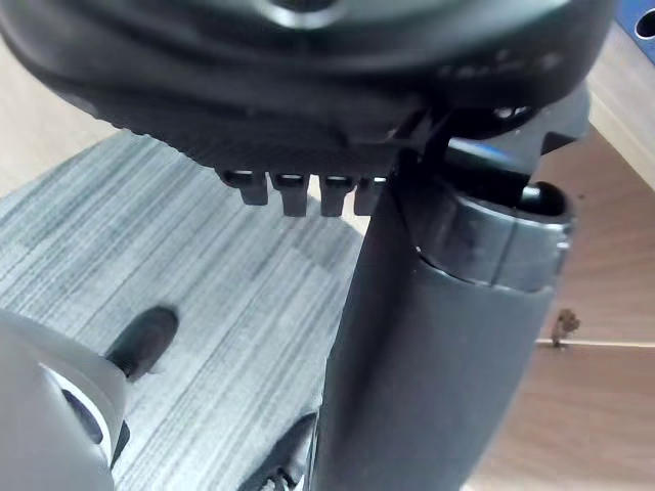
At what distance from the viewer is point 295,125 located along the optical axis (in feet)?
0.176

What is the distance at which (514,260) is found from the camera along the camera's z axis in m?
0.038

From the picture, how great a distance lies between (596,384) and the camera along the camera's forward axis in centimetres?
48.9

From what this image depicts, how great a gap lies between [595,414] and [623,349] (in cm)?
11.2

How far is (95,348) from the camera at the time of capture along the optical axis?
472 mm

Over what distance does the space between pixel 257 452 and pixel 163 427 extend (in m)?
0.157

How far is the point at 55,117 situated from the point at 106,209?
154mm

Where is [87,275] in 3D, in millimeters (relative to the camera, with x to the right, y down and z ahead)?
(-398, 22, 485)

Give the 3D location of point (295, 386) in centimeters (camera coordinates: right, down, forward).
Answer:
(-8.1, 22.9, 56.1)

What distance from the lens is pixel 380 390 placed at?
0.164 feet

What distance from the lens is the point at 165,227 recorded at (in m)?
0.533

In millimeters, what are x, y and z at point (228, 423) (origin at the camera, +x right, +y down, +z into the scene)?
(-186, 273, 516)

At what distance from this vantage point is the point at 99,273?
0.491 metres

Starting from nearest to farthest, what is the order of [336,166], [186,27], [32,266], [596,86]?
[186,27], [336,166], [596,86], [32,266]

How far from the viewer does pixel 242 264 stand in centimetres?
56.5

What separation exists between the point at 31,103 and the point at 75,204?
0.593 feet

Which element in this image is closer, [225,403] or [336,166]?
[336,166]

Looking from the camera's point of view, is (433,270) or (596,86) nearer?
(433,270)

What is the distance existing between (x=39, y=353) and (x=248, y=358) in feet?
1.222

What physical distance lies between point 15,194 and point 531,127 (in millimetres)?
665

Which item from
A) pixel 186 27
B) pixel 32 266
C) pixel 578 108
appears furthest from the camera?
pixel 32 266

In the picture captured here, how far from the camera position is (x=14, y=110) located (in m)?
0.345
